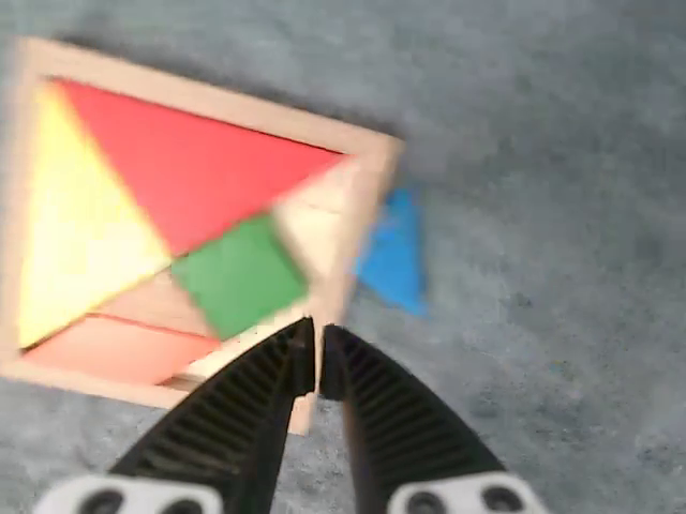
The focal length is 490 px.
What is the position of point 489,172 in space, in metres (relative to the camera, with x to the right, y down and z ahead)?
(0.054, -0.028, 0.174)

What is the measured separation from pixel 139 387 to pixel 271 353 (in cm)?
11.0

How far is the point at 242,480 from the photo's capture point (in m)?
0.078

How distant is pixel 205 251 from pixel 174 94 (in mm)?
55

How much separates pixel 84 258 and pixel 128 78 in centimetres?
6.6

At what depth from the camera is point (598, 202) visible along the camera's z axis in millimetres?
177

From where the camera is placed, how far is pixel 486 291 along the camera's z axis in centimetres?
18.6

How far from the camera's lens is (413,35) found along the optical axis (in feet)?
0.530

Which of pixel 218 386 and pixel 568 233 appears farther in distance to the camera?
pixel 568 233

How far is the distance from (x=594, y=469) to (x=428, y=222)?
0.435 feet

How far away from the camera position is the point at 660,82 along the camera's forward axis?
16.5 centimetres

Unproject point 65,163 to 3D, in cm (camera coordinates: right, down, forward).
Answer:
(-9.4, -3.1, 17.0)

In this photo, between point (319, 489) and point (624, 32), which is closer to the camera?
point (624, 32)

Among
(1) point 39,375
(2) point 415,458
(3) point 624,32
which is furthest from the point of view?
(1) point 39,375

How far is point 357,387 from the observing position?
10.3cm

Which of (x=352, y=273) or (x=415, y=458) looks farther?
(x=352, y=273)

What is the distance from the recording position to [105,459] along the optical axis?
210mm

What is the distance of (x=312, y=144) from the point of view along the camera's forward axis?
0.166 metres

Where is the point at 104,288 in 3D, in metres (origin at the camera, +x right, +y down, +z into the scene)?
(-0.087, 0.014, 0.183)

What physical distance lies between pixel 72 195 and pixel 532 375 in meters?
0.186

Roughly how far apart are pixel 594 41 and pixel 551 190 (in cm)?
5.0

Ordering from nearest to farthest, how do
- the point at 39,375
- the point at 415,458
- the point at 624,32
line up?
the point at 415,458
the point at 624,32
the point at 39,375

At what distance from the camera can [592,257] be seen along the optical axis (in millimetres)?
182
